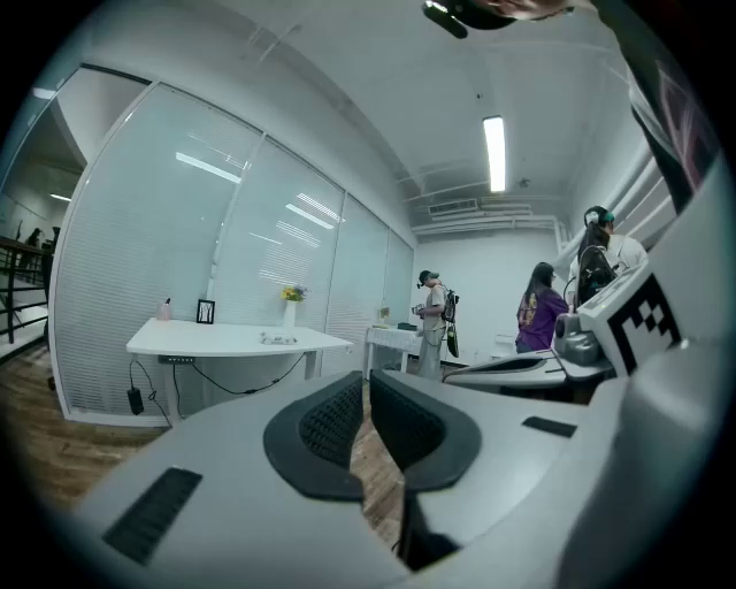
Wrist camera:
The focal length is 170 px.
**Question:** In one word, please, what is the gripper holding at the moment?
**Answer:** Nothing

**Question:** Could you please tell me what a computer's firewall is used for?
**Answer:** Filtering network traffic

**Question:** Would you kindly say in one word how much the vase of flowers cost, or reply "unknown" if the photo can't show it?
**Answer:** Unknown

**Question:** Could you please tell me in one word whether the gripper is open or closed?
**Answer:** Open

**Question:** I'd like the distance from the camera to the point at x=390, y=442.
**Answer:** approx. 0.3 feet

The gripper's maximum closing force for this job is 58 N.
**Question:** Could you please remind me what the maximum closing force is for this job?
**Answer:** The maximum closing force is 58 N.

**Question:** what is the distance from camera to the point at x=458, y=338 minus the distance to the spot at x=278, y=338
**Answer:** approx. 7.6 feet

